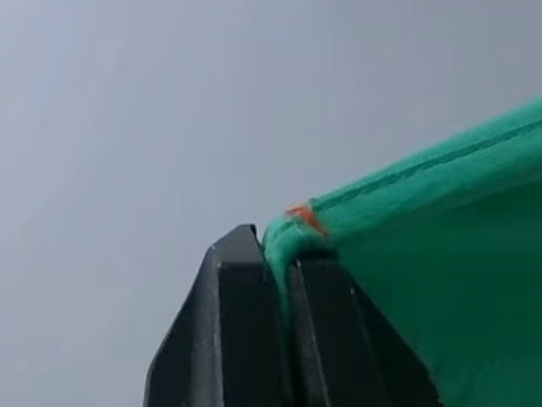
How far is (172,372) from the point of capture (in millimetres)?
69

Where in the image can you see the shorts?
(509,350)

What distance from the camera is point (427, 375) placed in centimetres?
7.1

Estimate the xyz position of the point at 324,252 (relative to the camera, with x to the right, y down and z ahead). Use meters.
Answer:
(0.007, 0.007, 0.081)

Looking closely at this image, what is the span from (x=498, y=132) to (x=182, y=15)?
0.50 meters

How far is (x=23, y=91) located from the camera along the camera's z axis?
516 millimetres

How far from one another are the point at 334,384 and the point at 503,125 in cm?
4.3

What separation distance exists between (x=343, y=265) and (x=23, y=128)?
19.60 inches

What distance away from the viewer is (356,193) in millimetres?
87

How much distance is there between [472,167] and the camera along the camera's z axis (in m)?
0.08

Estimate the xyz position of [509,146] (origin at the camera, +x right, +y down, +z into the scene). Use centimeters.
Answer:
(3.0, -0.7, 8.0)

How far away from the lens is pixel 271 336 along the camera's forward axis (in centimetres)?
6.9

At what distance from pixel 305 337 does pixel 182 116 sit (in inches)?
19.01

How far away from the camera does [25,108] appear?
515mm

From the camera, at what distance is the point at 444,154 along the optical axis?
8.4 centimetres
